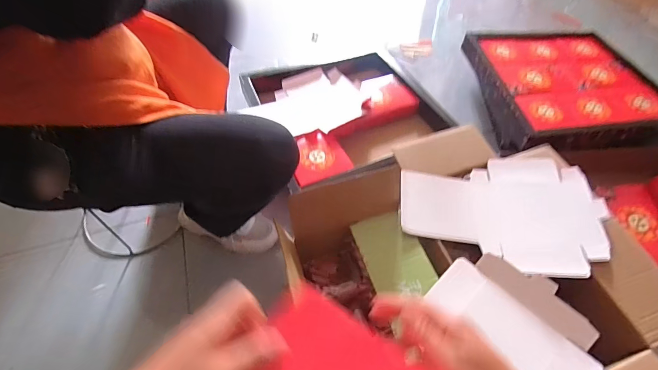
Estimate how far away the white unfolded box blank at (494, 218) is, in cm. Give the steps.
Edge pixels: (400, 205), (605, 214)
Real size ≈ 38.0 cm
Apparent size = √((605 − 400)² + (214 − 205)²) = 205 px
Focal length ≈ 360 px
Distance = focal length × real size ÷ apparent size = 360 × 38.0 ÷ 205 = 66.7 cm
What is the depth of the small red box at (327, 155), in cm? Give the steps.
Edge pixels: (294, 178), (349, 157)
Real size ≈ 13.3 cm
Apparent size = √((349 − 294)² + (178 − 157)²) = 59 px
Distance = focal length × real size ÷ apparent size = 360 × 13.3 ÷ 59 = 81.2 cm
